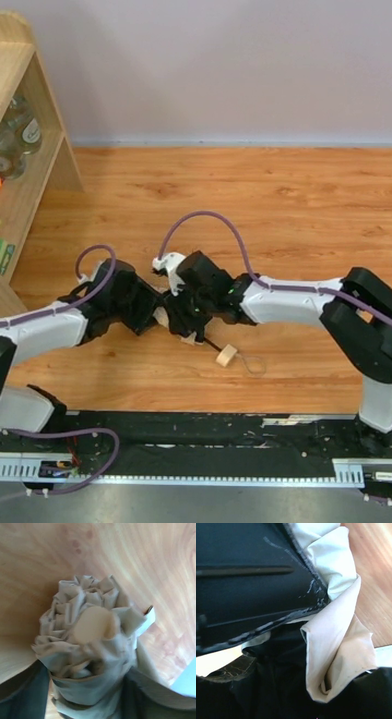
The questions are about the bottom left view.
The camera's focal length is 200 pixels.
L/R offset to the umbrella at column 87, row 646 from the tips? Reply in plain English.
It's 0.3cm to the right.

Tell me how far into the scene the umbrella at column 87, row 646 sits, measured from the camera. Reply in plain English.
I'd estimate 9.6cm.

